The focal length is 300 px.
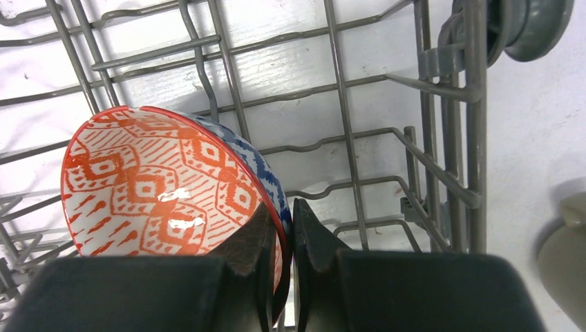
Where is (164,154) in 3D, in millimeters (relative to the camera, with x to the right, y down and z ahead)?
(-66, -6, 156)

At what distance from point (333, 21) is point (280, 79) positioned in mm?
40

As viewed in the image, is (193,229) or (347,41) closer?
(347,41)

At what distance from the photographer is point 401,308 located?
0.030m

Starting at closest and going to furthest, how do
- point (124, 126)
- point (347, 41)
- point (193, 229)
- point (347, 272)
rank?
point (347, 272)
point (124, 126)
point (347, 41)
point (193, 229)

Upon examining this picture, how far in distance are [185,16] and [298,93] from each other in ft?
0.230

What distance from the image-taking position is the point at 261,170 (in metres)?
0.109

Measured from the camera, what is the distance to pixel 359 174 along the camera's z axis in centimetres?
17.8

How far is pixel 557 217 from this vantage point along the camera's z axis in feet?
0.582

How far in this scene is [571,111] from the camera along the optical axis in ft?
0.518

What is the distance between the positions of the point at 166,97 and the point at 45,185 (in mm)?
108

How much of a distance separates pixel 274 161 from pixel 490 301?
0.502 ft

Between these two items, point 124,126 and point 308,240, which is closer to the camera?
point 308,240

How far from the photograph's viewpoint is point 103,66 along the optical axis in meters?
0.161

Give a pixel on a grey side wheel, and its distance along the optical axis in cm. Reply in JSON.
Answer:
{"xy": [528, 28], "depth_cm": 7.1}

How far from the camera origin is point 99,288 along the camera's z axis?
0.101ft

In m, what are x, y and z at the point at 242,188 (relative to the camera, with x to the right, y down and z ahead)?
(-0.025, 0.012, 0.160)

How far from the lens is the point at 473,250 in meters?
0.086

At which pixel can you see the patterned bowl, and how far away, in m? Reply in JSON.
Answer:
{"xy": [159, 187], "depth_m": 0.167}
